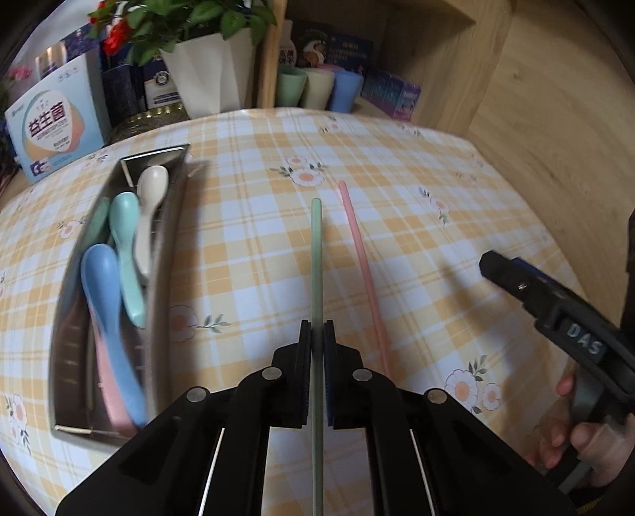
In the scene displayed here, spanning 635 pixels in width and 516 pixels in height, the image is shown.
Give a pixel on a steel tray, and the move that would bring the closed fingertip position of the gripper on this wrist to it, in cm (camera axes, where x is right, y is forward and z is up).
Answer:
(168, 238), offset (-11.7, 3.9, 5.5)

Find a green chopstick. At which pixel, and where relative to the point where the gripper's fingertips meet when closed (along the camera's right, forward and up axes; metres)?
[316, 254], offset (0.001, 0.027, 0.041)

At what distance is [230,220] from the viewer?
0.218 meters

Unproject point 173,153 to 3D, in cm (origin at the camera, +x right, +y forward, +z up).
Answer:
(-15.9, 21.8, 12.3)

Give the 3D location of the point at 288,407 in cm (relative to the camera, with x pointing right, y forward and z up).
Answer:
(-0.9, 6.9, -4.6)

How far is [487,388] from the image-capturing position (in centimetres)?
15.6

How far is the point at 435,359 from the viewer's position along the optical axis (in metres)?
0.169

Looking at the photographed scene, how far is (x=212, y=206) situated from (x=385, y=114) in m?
0.564

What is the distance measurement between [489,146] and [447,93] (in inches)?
7.06

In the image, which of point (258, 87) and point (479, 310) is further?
point (258, 87)

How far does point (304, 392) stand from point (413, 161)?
38.6cm

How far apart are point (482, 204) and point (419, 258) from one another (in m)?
0.217

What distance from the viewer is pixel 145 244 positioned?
0.167 m

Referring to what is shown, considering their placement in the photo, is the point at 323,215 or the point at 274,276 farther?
the point at 323,215

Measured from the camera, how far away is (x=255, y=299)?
0.177 metres

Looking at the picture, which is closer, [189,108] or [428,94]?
[189,108]

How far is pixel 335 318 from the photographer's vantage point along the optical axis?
0.586 ft

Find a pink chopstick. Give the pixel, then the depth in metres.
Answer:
(365, 269), 0.209 metres

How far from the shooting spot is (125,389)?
101 millimetres

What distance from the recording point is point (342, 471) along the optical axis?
114 mm
